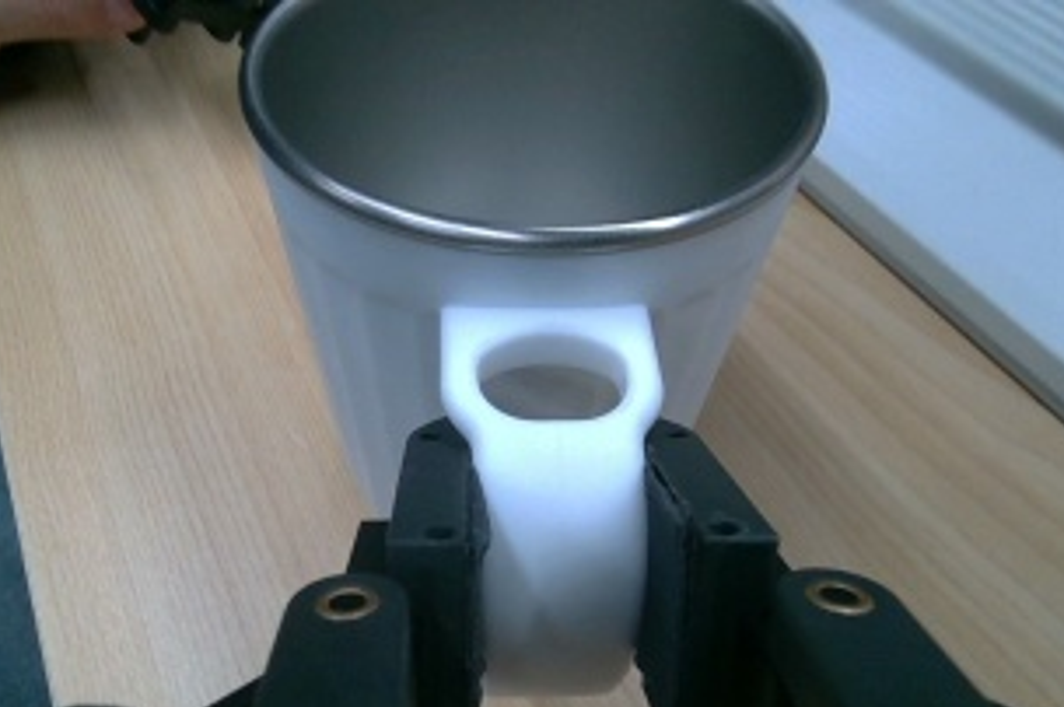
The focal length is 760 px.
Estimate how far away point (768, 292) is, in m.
0.22
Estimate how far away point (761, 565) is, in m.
0.07
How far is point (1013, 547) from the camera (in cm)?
18.0
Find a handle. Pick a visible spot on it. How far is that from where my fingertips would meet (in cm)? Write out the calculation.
Where the fingertips would meet: pixel (542, 464), depth ≈ 11.2 cm
Handle: pixel (558, 463), depth ≈ 7.9 cm
Forward = object depth - fingertip depth = 7.9 - 11.2 = -3.3 cm
Right of the fingertips ≈ -0.1 cm
Down from the fingertips ≈ -0.2 cm
Distance = √(forward² + right² + down²) = √((-3.3)² + (-0.1)² + (-0.2)²) = 3.3 cm
